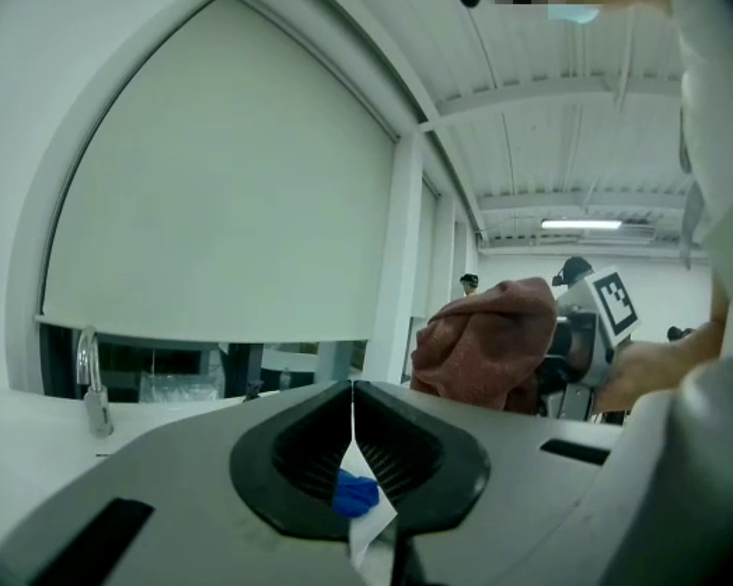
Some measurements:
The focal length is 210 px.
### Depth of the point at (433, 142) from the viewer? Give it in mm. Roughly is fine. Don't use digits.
one thousand four hundred twenty-two millimetres

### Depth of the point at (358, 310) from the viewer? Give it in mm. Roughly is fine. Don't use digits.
one thousand one hundred eighty millimetres

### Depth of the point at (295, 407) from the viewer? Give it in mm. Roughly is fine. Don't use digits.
seventy-seven millimetres

